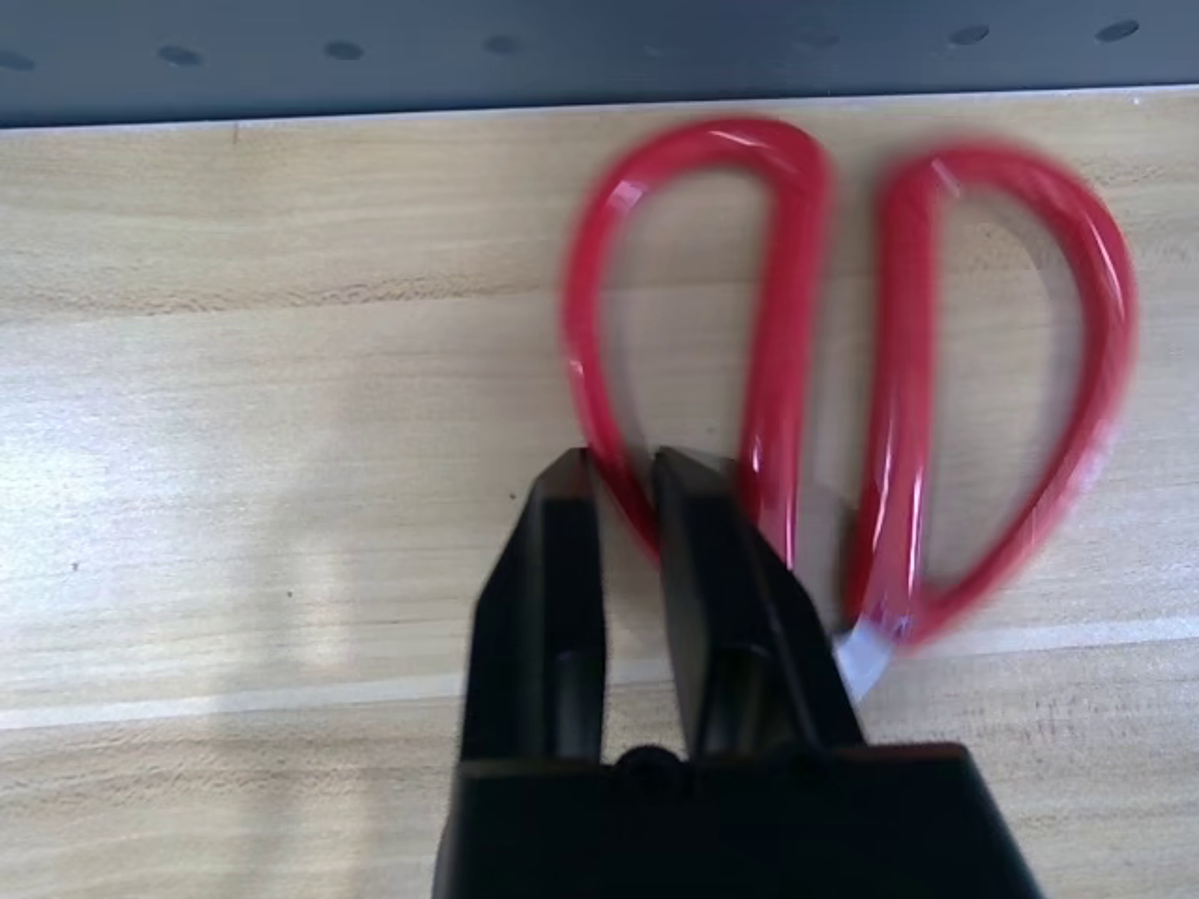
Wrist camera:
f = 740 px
Let's figure out how wide the red-handled scissors is. No need to be exact. Answer: ~0.05 m
How long is the red-handled scissors please? No need to be exact. Answer: ~0.09 m
So how far away from us is the red-handled scissors in this picture? No need to be exact. Answer: ~0.14 m
